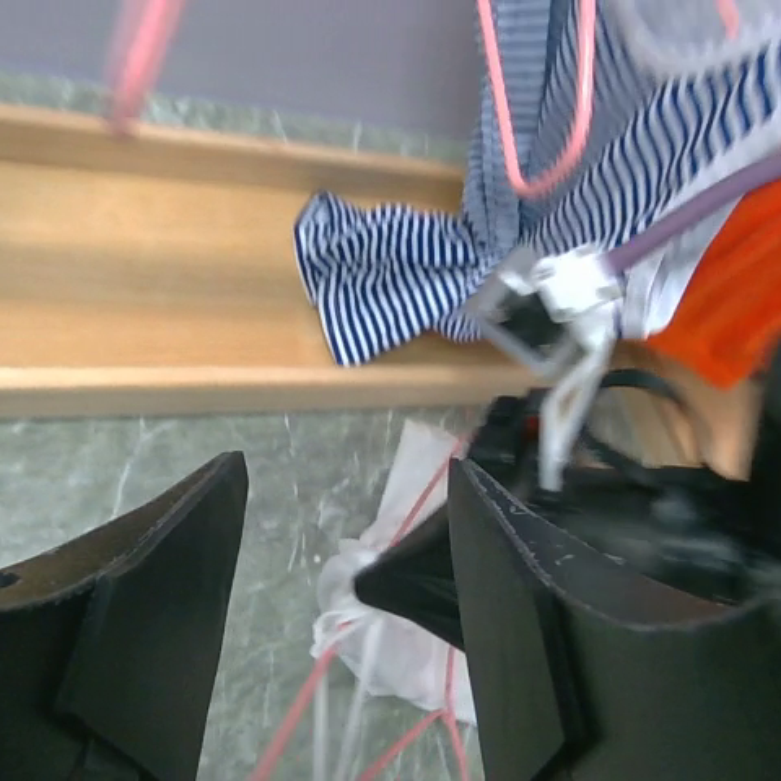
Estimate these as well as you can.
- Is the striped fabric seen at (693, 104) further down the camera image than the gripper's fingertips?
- nope
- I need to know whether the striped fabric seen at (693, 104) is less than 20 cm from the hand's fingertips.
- nope
